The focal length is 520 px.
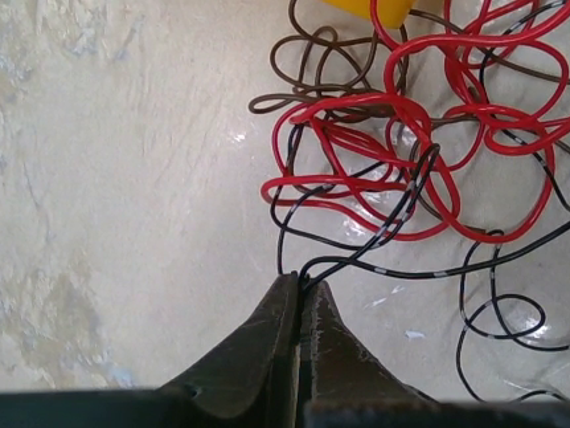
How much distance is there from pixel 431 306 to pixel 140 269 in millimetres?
150

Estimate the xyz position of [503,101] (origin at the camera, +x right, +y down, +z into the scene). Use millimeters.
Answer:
(78, -40, 177)

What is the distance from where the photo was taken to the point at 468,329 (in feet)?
0.657

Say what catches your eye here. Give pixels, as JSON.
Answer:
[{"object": "brown cable", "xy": [310, 60]}]

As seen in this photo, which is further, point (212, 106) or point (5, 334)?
point (5, 334)

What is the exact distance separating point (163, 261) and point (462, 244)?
148 millimetres

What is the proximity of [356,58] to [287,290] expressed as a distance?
0.354ft

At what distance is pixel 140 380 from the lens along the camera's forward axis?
0.291m

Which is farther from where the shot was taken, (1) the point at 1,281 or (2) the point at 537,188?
(1) the point at 1,281

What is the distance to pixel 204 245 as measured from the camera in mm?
252

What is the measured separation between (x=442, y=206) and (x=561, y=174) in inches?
1.70

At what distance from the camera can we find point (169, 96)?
0.796 feet

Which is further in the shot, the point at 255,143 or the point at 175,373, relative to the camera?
the point at 175,373

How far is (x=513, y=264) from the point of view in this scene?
18.7cm

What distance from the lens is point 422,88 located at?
18.9 cm

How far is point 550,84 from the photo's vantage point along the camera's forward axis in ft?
0.553

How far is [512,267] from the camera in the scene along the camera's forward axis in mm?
187

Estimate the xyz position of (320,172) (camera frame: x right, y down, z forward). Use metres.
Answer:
(0.015, -0.017, 0.215)
